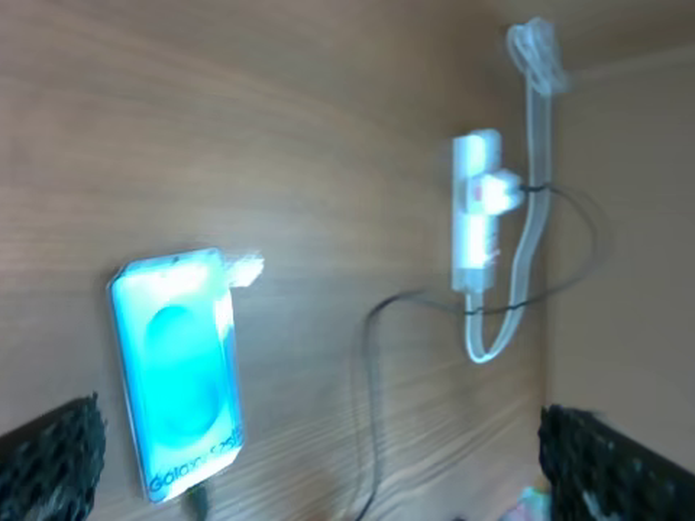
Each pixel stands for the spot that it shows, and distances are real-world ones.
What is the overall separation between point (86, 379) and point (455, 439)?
490 millimetres

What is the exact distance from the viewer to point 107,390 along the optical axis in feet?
0.874

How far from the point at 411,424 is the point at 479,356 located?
19.3 centimetres

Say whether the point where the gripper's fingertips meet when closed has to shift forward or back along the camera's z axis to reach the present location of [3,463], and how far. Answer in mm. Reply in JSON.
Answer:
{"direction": "back", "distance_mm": 30}

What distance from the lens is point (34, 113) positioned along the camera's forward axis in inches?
9.31

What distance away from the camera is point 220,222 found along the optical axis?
328 mm

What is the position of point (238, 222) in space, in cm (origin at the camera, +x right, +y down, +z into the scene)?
(-8.0, -2.8, 34.0)

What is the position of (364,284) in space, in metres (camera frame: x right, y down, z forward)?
(0.015, 0.023, 0.459)

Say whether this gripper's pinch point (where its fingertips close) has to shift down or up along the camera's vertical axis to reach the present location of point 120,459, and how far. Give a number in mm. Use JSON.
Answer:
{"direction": "down", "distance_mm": 84}

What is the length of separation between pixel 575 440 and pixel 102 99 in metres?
0.283

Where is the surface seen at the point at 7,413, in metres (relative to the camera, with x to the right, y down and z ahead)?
(-0.171, 0.077, 0.227)

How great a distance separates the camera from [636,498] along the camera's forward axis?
0.241ft

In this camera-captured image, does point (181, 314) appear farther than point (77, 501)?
Yes

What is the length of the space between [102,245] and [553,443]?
9.90 inches

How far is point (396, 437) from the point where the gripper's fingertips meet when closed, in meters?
0.445

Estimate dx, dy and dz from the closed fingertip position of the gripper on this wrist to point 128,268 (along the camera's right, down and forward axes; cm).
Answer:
(-12.7, -2.9, 18.0)

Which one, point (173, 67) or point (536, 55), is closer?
point (173, 67)

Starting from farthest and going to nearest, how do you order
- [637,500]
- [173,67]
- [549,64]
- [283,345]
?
[549,64]
[283,345]
[173,67]
[637,500]

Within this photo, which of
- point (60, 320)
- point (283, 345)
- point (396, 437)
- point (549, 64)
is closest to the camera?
point (60, 320)

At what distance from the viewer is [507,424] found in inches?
30.22

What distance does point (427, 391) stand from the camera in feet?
1.840

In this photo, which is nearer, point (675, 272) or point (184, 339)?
point (184, 339)

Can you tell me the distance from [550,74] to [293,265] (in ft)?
2.447

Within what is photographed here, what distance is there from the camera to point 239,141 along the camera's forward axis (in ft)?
1.117

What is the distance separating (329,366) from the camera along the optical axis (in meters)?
0.420

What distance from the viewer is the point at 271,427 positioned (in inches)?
14.39

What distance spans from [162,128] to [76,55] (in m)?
0.060
